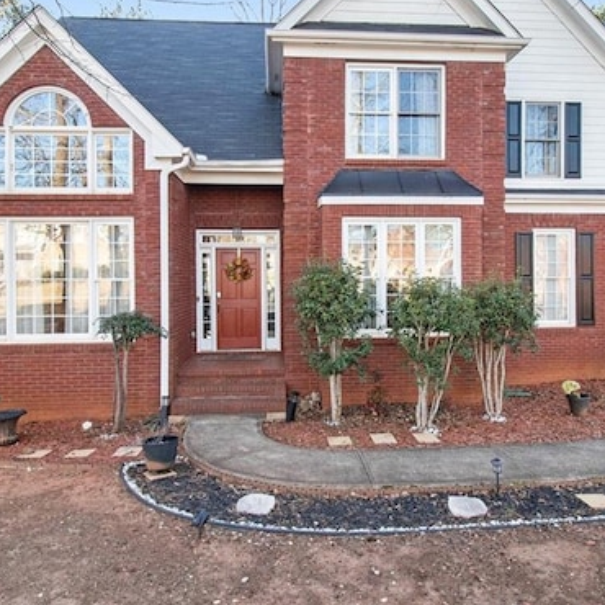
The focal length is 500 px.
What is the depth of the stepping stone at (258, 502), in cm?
485.9
